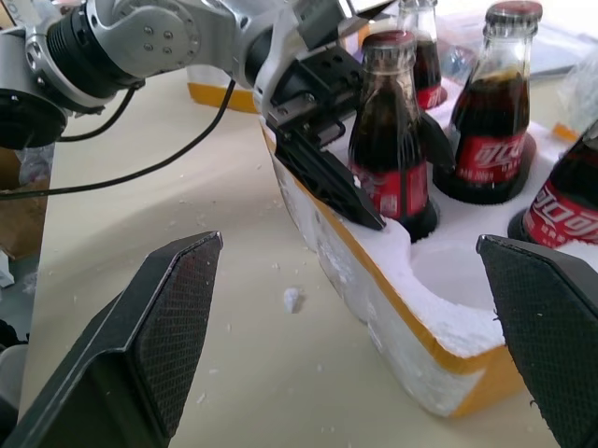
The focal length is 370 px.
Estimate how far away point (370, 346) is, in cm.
26.2
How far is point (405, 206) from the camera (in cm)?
23.1
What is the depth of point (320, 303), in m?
0.296
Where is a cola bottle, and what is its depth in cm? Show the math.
Pixel: (387, 161)
Edge pixels: (350, 142), (418, 134)
Size in the image = √((418 − 350)² + (142 − 134)²) = 68 px
True size ≈ 3.9 cm
Depth = focal length × true size / size in the image = 370 × 3.9 / 68 = 21.2 cm
